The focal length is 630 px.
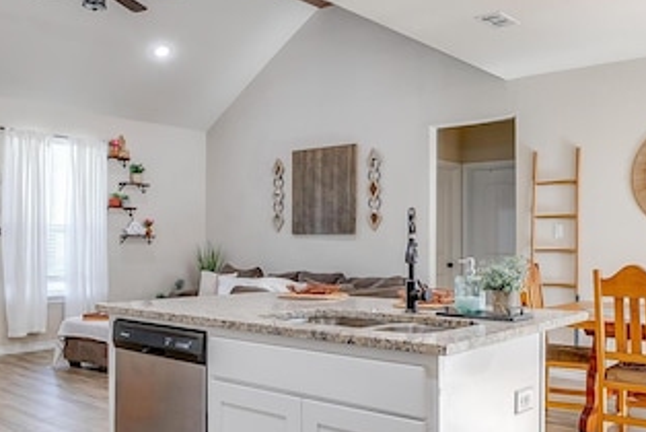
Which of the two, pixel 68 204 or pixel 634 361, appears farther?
pixel 68 204

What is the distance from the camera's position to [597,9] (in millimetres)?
3776

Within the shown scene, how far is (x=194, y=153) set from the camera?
8550 millimetres

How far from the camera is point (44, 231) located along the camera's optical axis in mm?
7095

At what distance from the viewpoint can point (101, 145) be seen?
298 inches

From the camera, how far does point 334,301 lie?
8.97ft

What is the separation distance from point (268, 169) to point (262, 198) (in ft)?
1.18

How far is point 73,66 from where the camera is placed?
22.3 ft

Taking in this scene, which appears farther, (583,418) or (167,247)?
(167,247)

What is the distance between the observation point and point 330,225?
7.01 metres

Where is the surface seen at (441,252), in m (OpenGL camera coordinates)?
(1.40, -0.43, -7.26)

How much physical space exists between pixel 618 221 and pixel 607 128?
0.76 metres

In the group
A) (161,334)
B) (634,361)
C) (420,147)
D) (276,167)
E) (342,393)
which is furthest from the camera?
(276,167)

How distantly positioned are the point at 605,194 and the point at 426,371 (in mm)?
3933

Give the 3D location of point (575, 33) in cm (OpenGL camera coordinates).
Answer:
(174, 125, -424)

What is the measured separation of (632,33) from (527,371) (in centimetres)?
321

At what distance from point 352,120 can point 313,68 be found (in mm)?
886

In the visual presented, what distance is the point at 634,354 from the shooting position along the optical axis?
3.22 m

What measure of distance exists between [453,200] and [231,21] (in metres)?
3.15

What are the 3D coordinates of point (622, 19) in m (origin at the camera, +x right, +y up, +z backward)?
(1.93, 1.26, -3.92)

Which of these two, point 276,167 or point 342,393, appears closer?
point 342,393

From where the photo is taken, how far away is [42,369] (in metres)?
6.14

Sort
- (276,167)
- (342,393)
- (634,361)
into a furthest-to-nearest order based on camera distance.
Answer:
(276,167)
(634,361)
(342,393)
